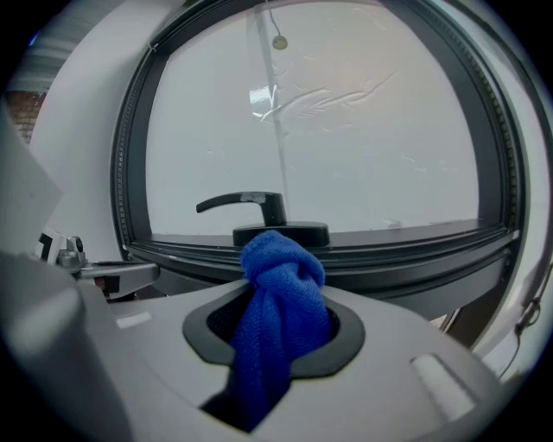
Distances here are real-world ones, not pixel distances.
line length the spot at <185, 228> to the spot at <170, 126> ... 25.9 cm.
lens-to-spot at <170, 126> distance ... 23.0 cm.
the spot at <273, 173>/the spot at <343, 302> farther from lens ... The spot at <273, 173>.
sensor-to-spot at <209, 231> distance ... 23.5 cm.
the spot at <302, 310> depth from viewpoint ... 7.0 cm.
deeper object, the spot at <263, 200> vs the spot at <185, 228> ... The spot at <185, 228>.
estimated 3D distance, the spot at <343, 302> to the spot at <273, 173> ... 17.3 cm.
